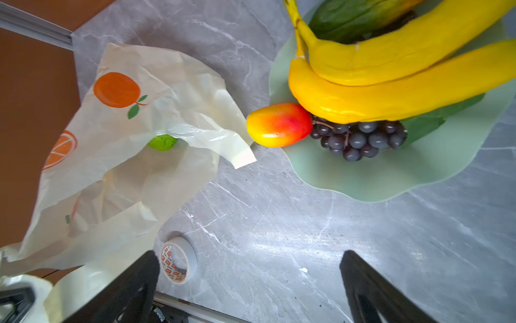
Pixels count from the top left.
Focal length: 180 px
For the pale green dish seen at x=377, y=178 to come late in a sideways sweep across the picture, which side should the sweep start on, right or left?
Left.
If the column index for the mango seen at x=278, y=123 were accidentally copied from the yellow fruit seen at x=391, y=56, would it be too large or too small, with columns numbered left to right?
Too large.
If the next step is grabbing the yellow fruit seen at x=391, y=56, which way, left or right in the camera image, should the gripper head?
Right.
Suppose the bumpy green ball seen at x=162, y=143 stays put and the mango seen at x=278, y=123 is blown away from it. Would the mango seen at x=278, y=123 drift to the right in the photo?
Yes.
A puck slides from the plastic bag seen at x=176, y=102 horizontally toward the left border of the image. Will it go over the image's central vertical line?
No.
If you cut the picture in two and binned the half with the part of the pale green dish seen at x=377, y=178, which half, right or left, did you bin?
Right.
